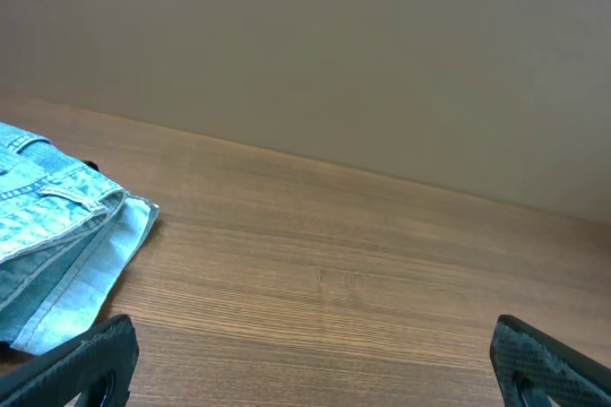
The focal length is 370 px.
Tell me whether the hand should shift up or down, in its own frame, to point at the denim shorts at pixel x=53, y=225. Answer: down
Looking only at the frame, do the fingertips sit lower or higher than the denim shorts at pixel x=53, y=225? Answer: lower
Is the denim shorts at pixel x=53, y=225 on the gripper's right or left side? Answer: left
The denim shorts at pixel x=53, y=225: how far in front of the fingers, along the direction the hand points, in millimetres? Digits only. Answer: 147
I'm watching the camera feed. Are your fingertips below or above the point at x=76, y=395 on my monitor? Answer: above
